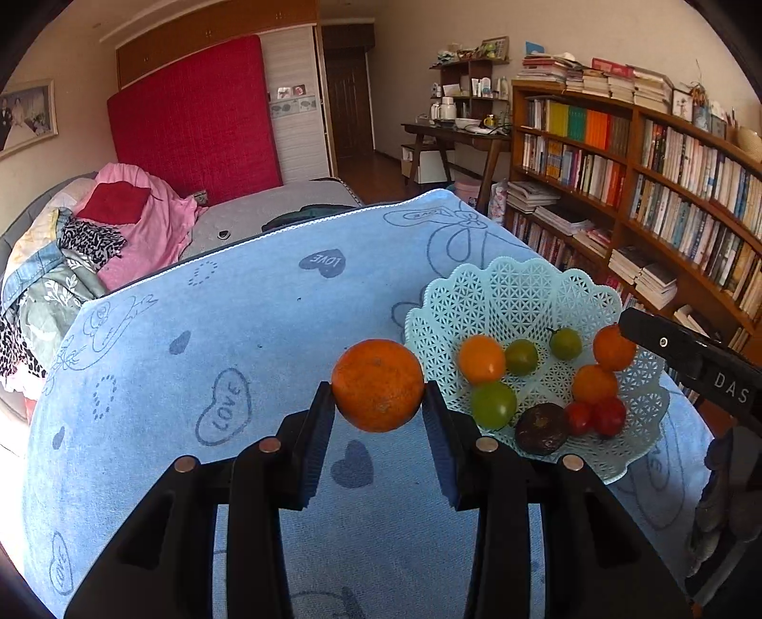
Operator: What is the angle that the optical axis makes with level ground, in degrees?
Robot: 41
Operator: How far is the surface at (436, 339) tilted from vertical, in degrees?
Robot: 43
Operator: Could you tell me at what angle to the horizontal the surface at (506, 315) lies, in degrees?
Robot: 40
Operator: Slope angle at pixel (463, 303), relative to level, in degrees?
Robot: 48
